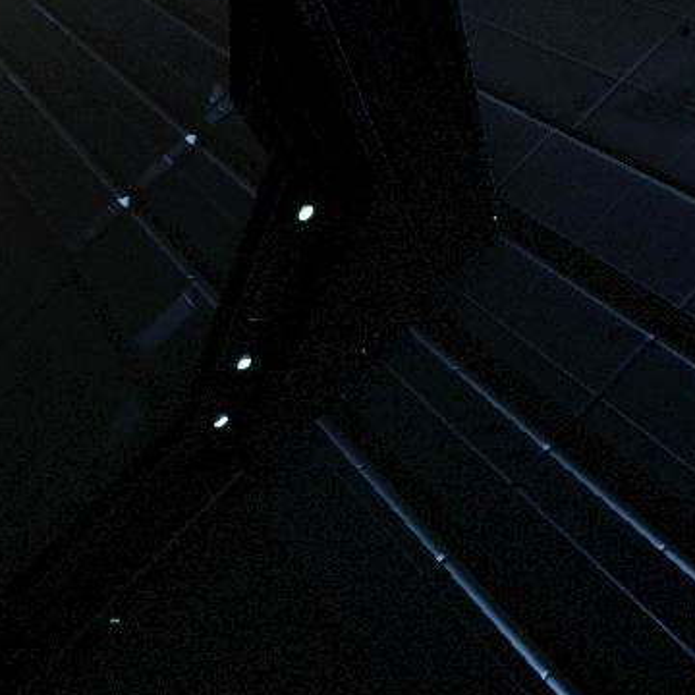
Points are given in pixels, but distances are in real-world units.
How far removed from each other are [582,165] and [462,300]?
4.44 feet

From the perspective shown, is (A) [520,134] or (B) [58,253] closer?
(A) [520,134]

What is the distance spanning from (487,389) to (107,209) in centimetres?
407

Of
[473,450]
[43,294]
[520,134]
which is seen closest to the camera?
[473,450]

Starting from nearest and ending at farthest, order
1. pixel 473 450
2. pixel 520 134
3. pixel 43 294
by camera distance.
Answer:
1. pixel 473 450
2. pixel 520 134
3. pixel 43 294

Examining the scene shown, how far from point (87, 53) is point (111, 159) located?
6.47 ft

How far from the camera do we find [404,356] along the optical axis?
4405mm

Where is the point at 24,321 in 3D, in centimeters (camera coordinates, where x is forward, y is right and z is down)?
(603, -327, -28)

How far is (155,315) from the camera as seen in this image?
17.1 ft

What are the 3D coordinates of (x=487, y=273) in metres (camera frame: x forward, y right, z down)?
(4.44, 0.98, -0.55)

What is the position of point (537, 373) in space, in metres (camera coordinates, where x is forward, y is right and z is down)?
(4.09, 1.20, 0.14)

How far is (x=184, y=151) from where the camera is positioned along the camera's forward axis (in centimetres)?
598

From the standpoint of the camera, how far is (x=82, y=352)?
18.4ft

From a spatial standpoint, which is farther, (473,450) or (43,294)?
(43,294)

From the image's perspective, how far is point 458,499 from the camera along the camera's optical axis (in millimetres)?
3972

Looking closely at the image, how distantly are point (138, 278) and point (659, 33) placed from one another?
4874 mm

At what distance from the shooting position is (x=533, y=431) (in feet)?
13.2

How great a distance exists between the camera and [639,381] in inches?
153

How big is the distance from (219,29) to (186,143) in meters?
1.60

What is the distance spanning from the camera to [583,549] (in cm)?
369

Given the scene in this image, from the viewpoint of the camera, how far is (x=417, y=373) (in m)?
4.33

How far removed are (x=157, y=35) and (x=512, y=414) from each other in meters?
5.85
